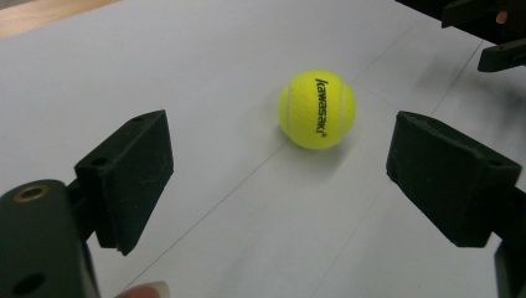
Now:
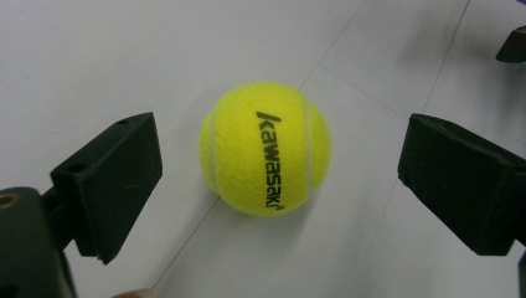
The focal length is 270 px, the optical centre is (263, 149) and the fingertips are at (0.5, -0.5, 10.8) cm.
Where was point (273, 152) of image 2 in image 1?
[323, 97]
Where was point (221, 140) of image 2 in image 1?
[295, 92]
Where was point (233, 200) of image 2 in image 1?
[297, 127]
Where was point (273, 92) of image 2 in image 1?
[324, 72]
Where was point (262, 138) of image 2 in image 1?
[318, 90]
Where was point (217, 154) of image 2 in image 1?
[292, 99]
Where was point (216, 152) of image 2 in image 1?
[292, 98]
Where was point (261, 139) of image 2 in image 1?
[317, 90]
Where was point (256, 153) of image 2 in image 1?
[314, 97]
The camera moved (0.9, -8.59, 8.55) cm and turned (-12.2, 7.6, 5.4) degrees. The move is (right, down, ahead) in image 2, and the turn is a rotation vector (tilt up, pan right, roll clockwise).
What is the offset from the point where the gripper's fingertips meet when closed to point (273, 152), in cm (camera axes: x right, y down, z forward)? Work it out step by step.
Match in image 1: (323, 97)
Lens distortion: small
Without the rotation = (323, 97) rotated by (12.2, -7.6, -5.4) degrees = (281, 31)
Shift in y = 31 − 152 = -121 px
Pixels from centre = 31 − 149 = -118 px
Depth = (focal length × move down − pixels from centre × move ahead) / shift = (270 × (-8.59) − (-118) × 8.55) / (-121) = (-2319.3 − (-1008.9)) / (-121) = -1310.4 / (-121) = 10.8 cm
Right of the camera = (x − centre x) × depth / focal length = (273 − 263) × 10.8 / 270 = 0.4 cm
Down from the camera = (y − centre y) × depth / focal length = (152 − 149) × 10.8 / 270 = 0.1 cm
Offset = (right, down, depth) − fingertips = (0.4, 0.1, 10.8) − (0.5, -0.5, 10.8) = (-0.1, 0.6, 0.0) cm
Between the fingers? yes
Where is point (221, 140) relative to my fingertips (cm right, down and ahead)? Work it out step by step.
Match in image 1: (295, 92)
Lens distortion: small
Without the rotation = (295, 92) rotated by (12.2, -7.6, -5.4) degrees = (251, 27)
Shift in y = 27 − 140 = -113 px
Pixels from centre = 27 − 149 = -122 px
Depth = (focal length × move down − pixels from centre × move ahead) / shift = (270 × (-8.59) − (-122) × 8.55) / (-113) = (-2319.3 − (-1043.1)) / (-113) = -1276.2 / (-113) = 11.3 cm
Right of the camera = (x − centre x) × depth / focal length = (221 − 263) × 11.3 / 270 = -1.8 cm
Down from the camera = (y − centre y) × depth / focal length = (140 − 149) × 11.3 / 270 = -0.4 cm
Offset = (right, down, depth) − fingertips = (-1.8, -0.4, 11.3) − (0.5, -0.5, 10.8) = (-2.3, 0.1, 0.5) cm
Between the fingers? maybe
